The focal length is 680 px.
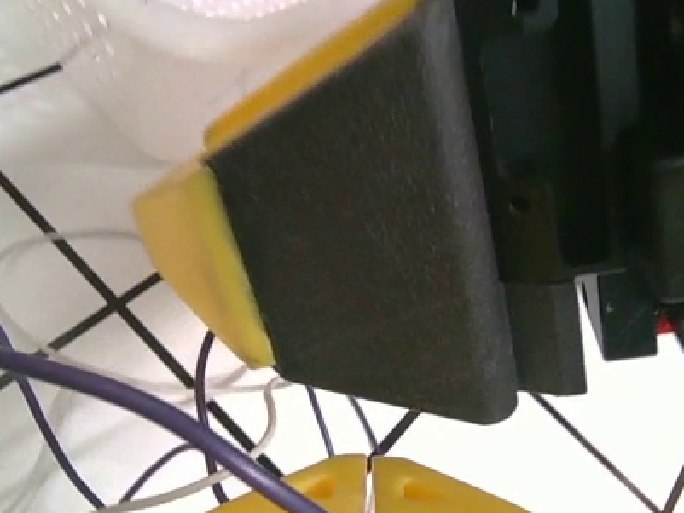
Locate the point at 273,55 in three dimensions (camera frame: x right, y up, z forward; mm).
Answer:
(-18, 52, 176)

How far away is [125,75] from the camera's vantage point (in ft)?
0.73

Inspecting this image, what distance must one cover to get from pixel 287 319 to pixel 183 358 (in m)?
0.14

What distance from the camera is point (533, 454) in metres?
0.26

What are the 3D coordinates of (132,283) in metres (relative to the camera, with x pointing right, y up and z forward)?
(-0.074, -0.010, 0.240)

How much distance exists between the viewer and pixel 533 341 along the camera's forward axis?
0.324 feet

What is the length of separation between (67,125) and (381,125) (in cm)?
21.8

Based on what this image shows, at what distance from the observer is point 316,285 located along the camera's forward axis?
0.10 metres

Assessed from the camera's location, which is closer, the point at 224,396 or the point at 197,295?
the point at 197,295

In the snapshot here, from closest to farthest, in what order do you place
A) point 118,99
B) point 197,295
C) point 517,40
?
1. point 517,40
2. point 197,295
3. point 118,99

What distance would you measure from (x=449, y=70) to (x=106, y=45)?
0.17 metres

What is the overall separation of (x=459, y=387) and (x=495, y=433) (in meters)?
0.17

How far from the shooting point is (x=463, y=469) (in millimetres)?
245

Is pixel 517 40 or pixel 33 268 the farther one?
pixel 33 268

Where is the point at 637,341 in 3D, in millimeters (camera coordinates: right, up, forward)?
(48, -14, 108)

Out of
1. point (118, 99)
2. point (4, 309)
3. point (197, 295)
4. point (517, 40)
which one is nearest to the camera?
point (517, 40)

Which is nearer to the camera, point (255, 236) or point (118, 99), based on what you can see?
point (255, 236)

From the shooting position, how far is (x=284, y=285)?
96 mm

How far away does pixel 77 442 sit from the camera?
0.684ft

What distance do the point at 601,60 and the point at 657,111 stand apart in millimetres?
10

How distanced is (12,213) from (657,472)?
0.879 ft

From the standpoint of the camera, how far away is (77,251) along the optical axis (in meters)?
0.24

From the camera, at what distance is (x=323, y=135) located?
84 millimetres
